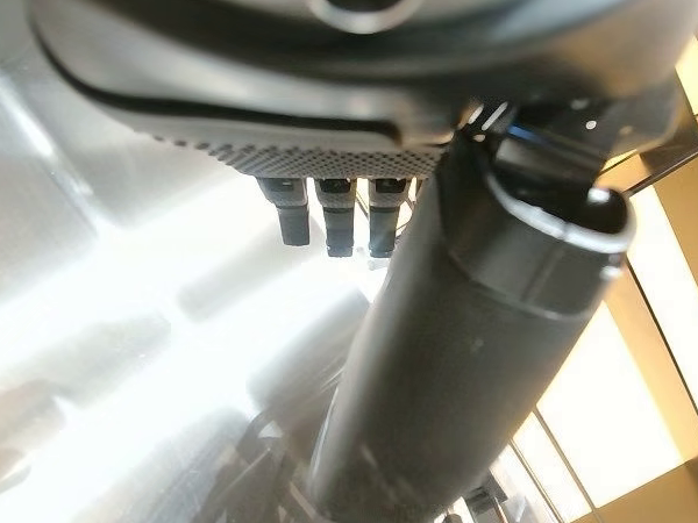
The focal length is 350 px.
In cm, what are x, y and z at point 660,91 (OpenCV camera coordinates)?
(4.2, -2.3, 4.6)

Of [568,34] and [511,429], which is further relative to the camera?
[511,429]

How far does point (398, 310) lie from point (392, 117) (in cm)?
3.2

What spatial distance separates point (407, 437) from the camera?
0.07m

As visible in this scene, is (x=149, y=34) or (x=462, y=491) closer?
(x=149, y=34)

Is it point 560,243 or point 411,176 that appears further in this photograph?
point 411,176

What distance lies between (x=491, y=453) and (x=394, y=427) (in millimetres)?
20

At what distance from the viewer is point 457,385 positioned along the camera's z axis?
6.1 centimetres

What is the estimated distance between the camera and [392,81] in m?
0.05

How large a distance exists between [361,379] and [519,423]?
0.105ft

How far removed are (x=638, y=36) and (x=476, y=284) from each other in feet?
0.12

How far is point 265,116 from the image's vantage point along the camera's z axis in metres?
0.06

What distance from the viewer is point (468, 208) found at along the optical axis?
0.05 m

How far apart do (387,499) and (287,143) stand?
7.7 cm

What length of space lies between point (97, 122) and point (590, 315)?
19.72 inches

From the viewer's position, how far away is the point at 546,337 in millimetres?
55

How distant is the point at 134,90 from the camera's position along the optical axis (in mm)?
53

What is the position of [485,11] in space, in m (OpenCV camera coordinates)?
(0.015, -0.027, 0.039)

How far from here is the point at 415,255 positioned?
6.0 centimetres

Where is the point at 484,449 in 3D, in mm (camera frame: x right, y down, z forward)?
(27, 37, 66)

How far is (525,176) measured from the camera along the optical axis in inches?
2.04
